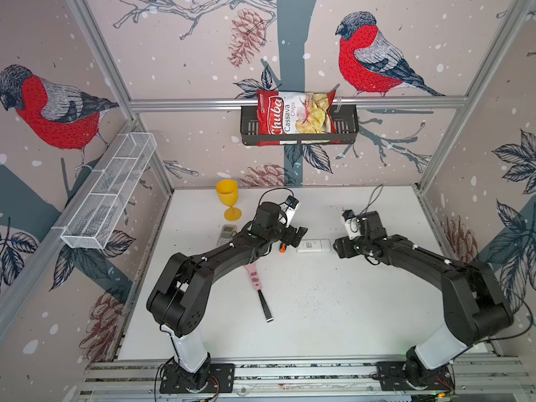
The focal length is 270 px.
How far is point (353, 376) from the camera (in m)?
0.761
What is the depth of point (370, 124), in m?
1.043
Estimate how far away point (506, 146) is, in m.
0.793
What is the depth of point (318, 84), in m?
0.934
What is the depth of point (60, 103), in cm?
69.1
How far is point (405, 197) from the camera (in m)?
1.202
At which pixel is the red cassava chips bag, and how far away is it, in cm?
(279, 111), 88.4 cm
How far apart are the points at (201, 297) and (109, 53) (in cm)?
82.6
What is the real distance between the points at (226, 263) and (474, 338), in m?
0.475
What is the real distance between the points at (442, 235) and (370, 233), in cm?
58.1
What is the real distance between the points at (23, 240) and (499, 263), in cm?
128.4
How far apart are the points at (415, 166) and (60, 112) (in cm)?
128.3
